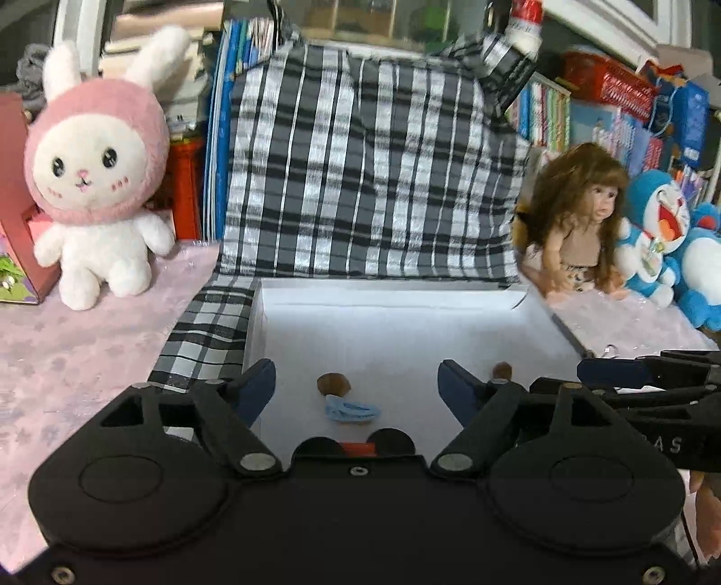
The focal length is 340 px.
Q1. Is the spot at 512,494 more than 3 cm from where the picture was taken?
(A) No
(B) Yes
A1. B

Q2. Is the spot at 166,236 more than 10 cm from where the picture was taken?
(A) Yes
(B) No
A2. A

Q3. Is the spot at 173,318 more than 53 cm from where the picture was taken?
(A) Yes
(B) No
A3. B

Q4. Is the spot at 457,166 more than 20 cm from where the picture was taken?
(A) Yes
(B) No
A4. A

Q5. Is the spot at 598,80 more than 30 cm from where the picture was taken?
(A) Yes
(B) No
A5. A

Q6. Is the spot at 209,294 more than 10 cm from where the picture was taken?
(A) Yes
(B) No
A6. A

